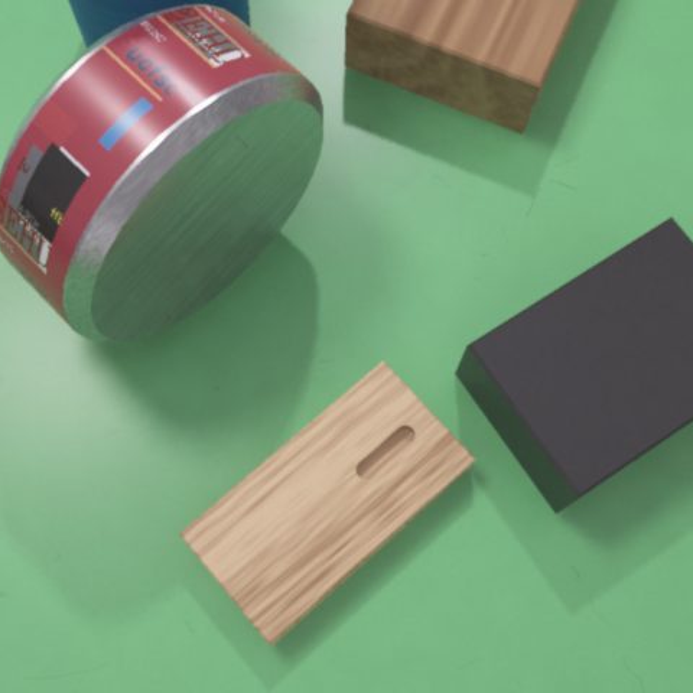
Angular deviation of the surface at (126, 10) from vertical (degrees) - 0°
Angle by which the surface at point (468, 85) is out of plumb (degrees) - 0°
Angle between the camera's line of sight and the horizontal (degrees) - 71°
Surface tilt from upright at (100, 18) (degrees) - 0°
